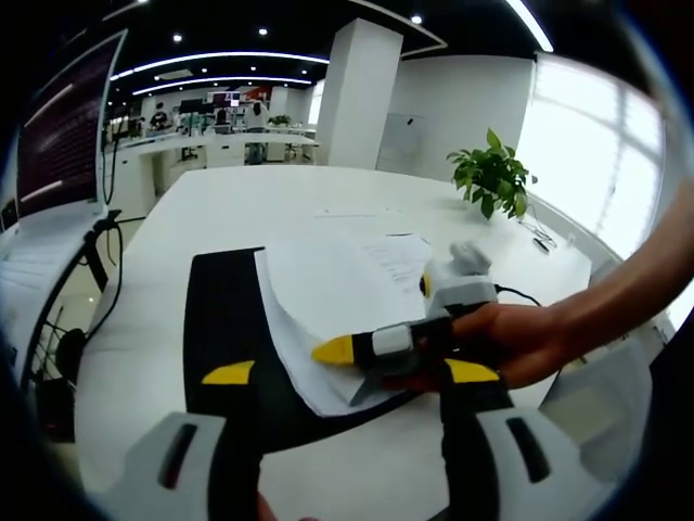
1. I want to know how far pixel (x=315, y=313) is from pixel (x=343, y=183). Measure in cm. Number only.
66.4
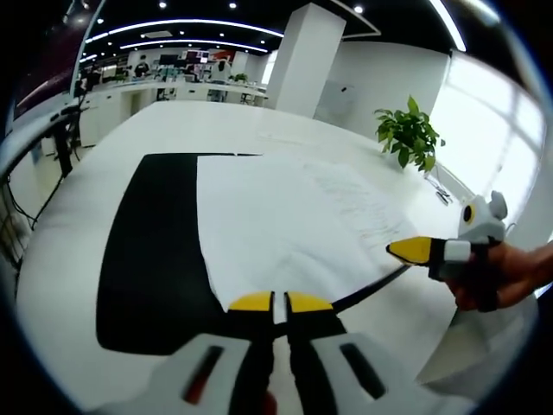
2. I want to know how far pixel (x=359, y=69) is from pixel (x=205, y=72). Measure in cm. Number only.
370.5
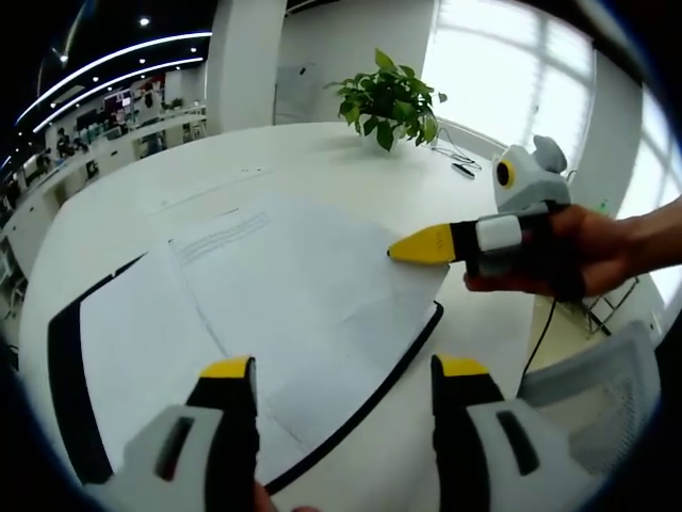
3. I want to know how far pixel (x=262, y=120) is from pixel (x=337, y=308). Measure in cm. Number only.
305.8
